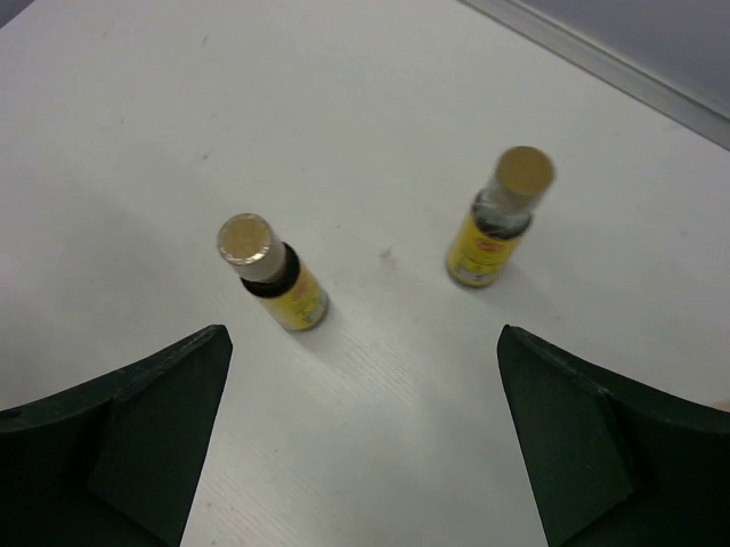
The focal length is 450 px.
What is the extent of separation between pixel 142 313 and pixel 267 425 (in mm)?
139

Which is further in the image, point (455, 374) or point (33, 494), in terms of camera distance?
point (455, 374)

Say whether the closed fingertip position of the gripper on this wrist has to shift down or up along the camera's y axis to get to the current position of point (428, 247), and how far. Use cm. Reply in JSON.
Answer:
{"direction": "up", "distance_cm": 4.0}

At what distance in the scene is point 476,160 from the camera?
389 mm

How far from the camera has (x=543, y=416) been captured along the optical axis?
10.9cm

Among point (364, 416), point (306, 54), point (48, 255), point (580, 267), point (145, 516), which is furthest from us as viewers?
point (306, 54)

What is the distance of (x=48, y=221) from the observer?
39.4cm

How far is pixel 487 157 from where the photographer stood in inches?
15.30

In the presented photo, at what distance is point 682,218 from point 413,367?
0.253m

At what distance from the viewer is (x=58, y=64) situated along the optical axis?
0.445 meters

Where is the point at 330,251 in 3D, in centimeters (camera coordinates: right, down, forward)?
(-2.5, -1.7, 37.1)

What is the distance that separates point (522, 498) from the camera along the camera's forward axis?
12.23 inches

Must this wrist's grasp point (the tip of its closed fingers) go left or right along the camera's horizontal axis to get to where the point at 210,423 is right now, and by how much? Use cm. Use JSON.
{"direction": "left", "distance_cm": 4.4}

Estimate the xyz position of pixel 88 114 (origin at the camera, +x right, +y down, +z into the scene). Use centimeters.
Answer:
(-26.1, -15.0, 42.5)

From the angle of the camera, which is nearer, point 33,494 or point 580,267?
point 33,494

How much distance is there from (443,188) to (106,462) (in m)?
0.340

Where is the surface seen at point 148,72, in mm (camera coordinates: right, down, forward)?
(-208, -195, 436)

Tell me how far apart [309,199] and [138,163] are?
16.4 cm

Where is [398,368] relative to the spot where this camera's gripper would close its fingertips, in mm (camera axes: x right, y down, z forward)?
(29, 53, 192)

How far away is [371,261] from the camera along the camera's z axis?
0.367 metres

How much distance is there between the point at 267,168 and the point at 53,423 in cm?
34.9

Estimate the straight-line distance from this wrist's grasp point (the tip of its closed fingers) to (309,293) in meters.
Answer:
0.146

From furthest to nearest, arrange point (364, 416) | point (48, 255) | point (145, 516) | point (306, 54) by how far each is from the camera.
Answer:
point (306, 54)
point (48, 255)
point (364, 416)
point (145, 516)

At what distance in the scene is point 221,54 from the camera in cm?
43.7

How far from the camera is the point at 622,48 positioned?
41.9cm

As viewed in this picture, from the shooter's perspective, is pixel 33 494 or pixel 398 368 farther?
pixel 398 368

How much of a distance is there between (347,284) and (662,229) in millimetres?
260
